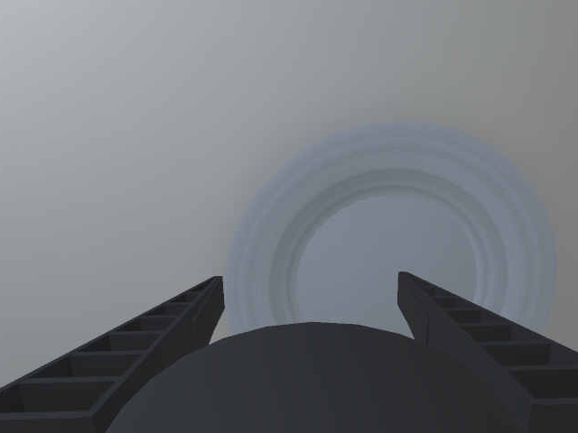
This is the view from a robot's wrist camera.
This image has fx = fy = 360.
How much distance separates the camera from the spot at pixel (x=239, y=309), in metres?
0.241 metres

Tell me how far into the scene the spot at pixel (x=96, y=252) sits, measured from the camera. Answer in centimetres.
25.1 centimetres

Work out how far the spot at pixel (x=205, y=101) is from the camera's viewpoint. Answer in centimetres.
22.7 centimetres

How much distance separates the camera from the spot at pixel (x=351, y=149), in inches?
8.5 inches

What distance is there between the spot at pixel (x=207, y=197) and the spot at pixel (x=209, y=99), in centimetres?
6.1 centimetres

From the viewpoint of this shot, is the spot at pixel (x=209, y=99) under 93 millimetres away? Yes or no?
No

